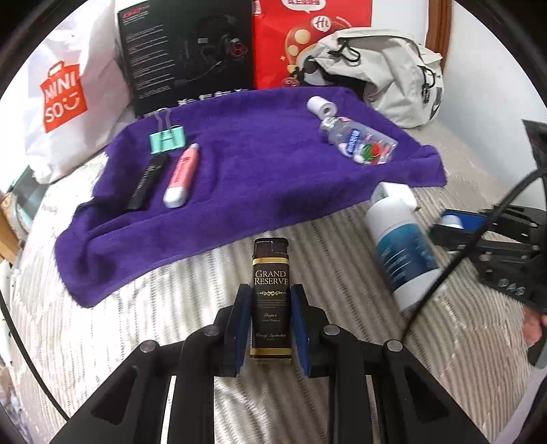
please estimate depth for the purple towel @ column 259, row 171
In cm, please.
18.5 cm from the camera.
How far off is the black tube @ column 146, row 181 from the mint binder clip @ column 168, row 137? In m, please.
roughly 0.073 m
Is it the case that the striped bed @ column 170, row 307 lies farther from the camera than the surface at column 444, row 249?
no
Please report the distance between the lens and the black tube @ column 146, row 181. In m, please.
0.169 m, roughly.
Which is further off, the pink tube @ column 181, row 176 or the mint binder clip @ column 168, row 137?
The mint binder clip, by depth.
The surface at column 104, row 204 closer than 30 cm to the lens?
yes
